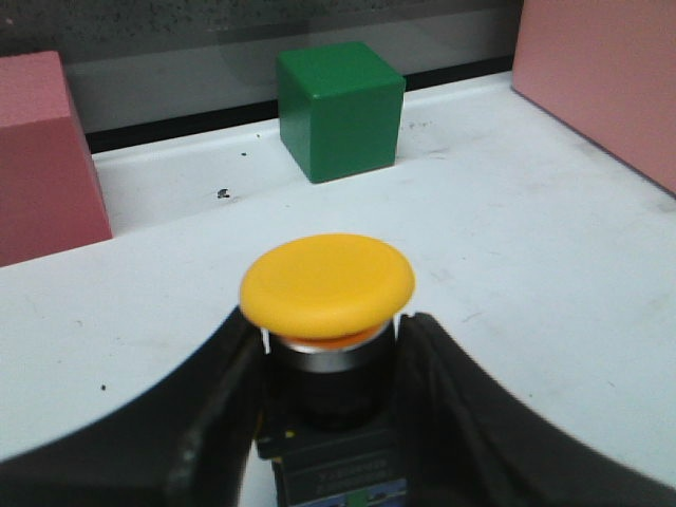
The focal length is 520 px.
<question>What distance is the button from the camera at in inches?</question>
<answer>4.1 in</answer>
<question>At which pixel can you see a yellow-capped push-button switch, and how far away, in inches?</question>
<answer>(x=329, y=318), 3.9 in</answer>
<question>From the camera's point of view, which is nearer: the spot at (x=476, y=296) or the spot at (x=579, y=91)?</question>
<answer>the spot at (x=476, y=296)</answer>
